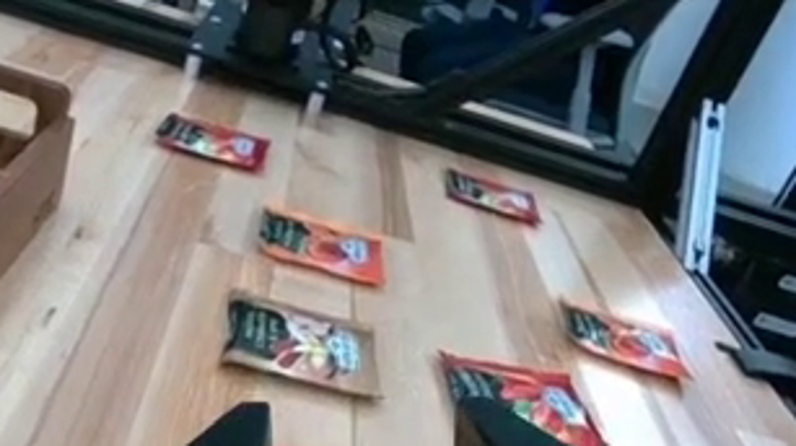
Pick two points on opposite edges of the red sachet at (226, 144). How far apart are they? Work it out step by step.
True span ≈ 7.3 cm
Opposite edges: (163, 127), (265, 156)
Apparent span = √((265 − 163)² + (156 − 127)²) = 106 px
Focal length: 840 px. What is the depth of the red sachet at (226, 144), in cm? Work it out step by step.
Depth = focal length × true span / apparent span = 840 × 7.3 / 106 = 57.8 cm
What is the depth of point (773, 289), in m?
0.795
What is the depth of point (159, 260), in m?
0.433
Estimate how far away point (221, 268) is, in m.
0.446
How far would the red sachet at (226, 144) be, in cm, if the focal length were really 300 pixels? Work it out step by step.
Depth = focal length × true span / apparent span = 300 × 7.3 / 106 = 20.7 cm
